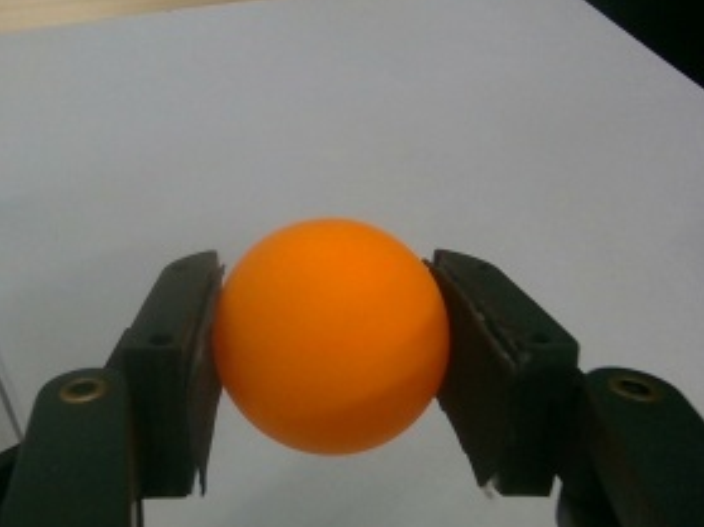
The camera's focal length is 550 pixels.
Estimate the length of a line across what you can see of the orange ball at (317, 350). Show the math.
Actual size ≈ 3.2 cm
Edge pixels: (249, 418), (412, 256)
Size in the image = sqrt((412 - 249)^2 + (418 - 256)^2) = 230 px
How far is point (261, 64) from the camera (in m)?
0.337
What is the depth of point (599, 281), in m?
0.296
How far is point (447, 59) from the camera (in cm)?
39.3
